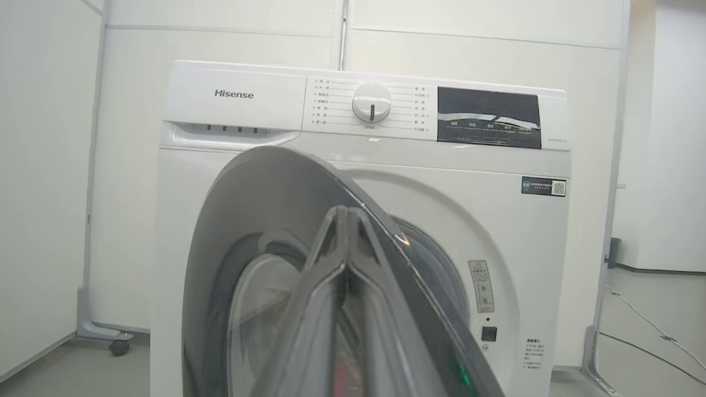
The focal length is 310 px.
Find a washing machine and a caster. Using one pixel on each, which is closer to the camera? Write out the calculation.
Washing machine: at (442, 151), depth ≈ 44.2 cm
Caster: at (118, 347), depth ≈ 104.4 cm
Depths: 44.2 < 104.4
Closer: washing machine
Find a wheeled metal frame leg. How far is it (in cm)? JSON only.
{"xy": [589, 370], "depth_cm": 106.9}
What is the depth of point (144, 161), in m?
1.045
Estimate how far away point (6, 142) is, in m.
0.754
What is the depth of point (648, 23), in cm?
245.8
